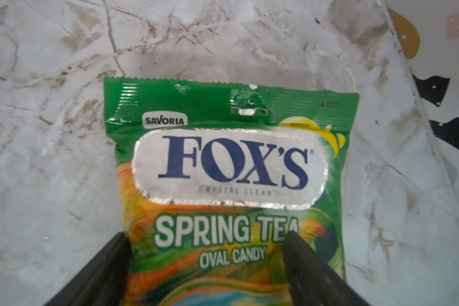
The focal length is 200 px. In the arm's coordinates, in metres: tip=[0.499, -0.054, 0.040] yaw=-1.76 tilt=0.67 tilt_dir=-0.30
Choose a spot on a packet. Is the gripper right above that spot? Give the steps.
Packet: pixel (231, 155)
Spot straight below the gripper: (204, 242)
Offset right in the picture ≈ 0.010 m
Offset up in the picture ≈ 0.038 m
Picture right, in the arm's axes = (cos(yaw), sin(yaw)) = (cos(-1.76), sin(-1.76)) = (-0.188, -0.982)
Picture up, in the arm's axes = (-sin(yaw), cos(yaw)) = (0.982, -0.188)
Move = offset right × picture right + offset up × picture up = 0.010 × (-0.188, -0.982) + 0.038 × (0.982, -0.188) = (0.035, -0.017) m
Goal = tip + move = (0.499, -0.054) + (0.035, -0.017) = (0.534, -0.071) m
Distance to move = √(0.035² + (-0.017)²) = 0.039 m
Lined up (within 0.02 m)? 0.039 ≥ 0.02, so no
